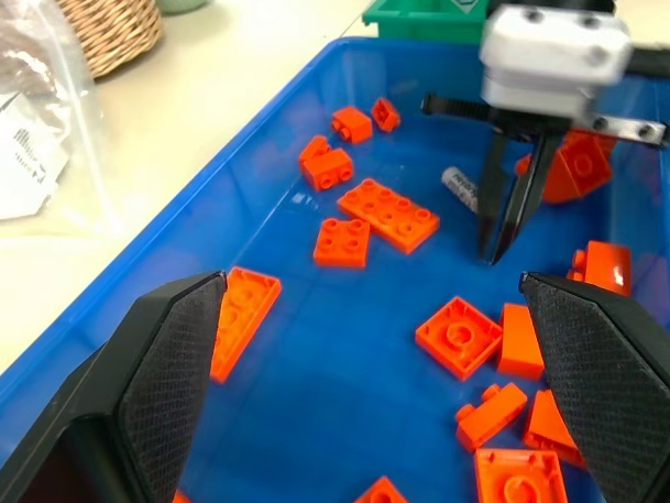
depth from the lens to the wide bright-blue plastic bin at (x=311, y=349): 22.3 centimetres
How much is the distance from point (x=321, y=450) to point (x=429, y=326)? 7.6 centimetres
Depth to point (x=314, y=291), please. 24.7 centimetres
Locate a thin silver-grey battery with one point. (x=459, y=187)
